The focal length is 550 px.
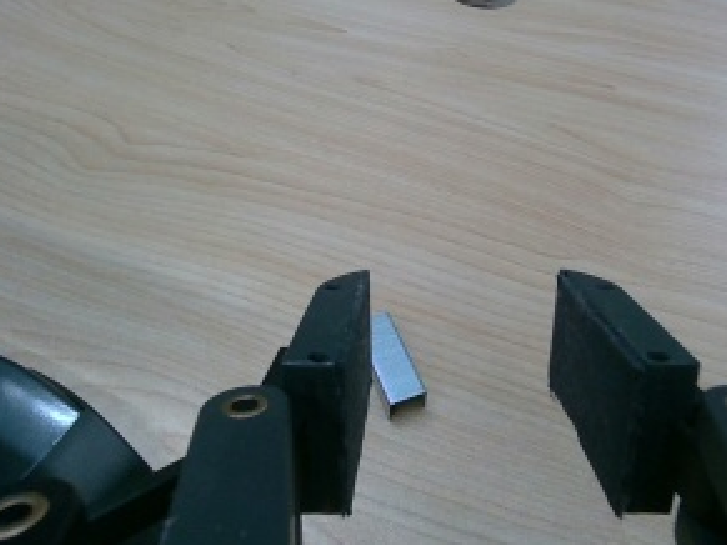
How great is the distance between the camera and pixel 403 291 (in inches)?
8.17

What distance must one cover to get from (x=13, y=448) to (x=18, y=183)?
15.1 cm

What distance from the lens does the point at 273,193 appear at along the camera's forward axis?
0.250 metres

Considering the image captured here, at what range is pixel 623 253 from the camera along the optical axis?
0.216m

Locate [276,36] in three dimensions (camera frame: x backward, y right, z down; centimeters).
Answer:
(-36.1, -5.6, -15.3)

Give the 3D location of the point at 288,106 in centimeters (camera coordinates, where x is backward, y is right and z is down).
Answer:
(-30.2, -4.0, -9.0)

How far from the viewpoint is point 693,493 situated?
65 mm

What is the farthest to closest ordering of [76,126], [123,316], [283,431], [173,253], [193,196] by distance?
[76,126] → [193,196] → [173,253] → [123,316] → [283,431]

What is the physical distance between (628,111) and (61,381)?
294 mm

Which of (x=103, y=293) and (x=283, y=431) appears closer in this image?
(x=283, y=431)

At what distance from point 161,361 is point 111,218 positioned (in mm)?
84

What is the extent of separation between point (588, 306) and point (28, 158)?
279 mm

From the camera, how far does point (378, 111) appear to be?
0.969 ft

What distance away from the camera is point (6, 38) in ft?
1.198

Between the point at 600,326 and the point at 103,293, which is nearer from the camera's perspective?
the point at 600,326

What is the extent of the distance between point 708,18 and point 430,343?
359 millimetres

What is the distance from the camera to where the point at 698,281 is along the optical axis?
0.667 ft

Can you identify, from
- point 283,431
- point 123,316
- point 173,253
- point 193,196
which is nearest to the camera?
point 283,431

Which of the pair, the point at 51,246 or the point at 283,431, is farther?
the point at 51,246

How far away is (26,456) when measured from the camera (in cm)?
15.4

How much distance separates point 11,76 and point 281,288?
23.9cm

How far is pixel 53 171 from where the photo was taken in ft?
0.880

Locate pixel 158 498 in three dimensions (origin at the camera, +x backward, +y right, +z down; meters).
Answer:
(-0.064, -0.023, 0.026)
